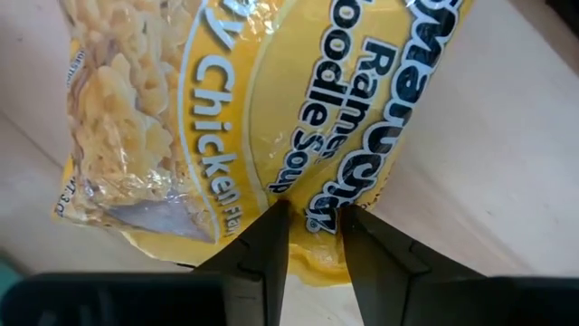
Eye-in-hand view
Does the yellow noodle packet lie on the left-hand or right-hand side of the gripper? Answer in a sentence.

To line up with the yellow noodle packet, the gripper must shift left.

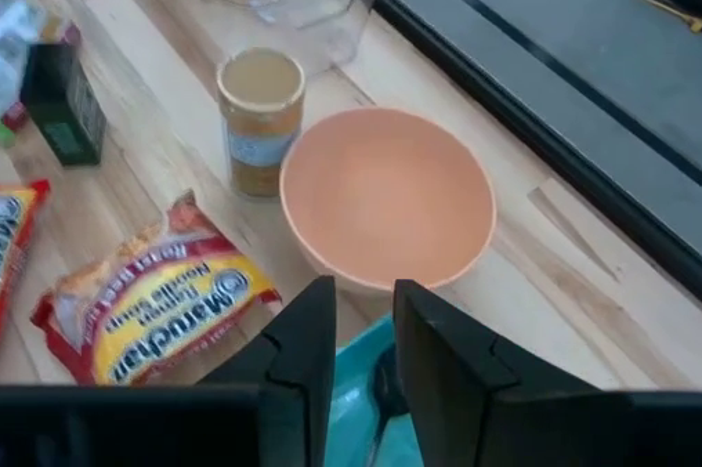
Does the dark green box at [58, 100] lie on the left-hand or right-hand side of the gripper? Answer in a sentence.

To line up with the dark green box, the gripper must shift left.

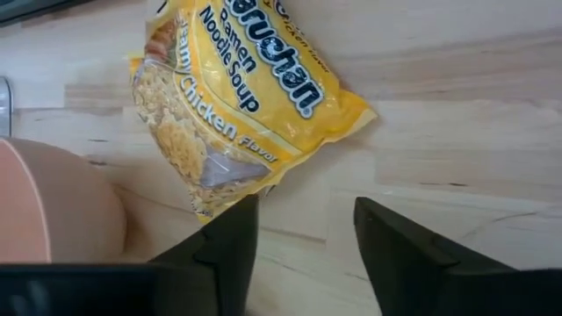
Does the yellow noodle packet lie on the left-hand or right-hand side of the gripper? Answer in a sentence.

To line up with the yellow noodle packet, the gripper must shift left.

